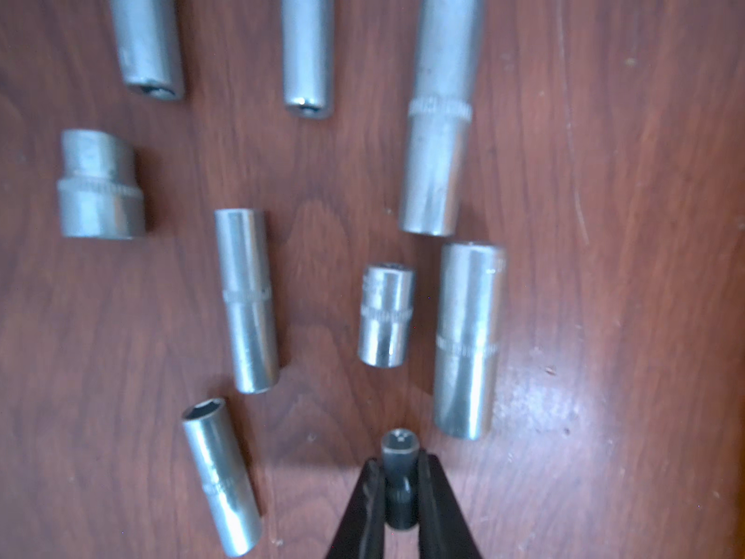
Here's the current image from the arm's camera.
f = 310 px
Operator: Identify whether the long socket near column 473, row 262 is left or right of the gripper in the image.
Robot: right
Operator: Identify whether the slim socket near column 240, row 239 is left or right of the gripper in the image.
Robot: left
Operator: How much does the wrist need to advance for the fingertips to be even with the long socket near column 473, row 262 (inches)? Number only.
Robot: 0.3
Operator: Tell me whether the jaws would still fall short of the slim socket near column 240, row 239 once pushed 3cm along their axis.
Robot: no
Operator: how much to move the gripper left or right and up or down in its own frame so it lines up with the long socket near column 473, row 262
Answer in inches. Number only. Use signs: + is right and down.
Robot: (0.7, -2.3)
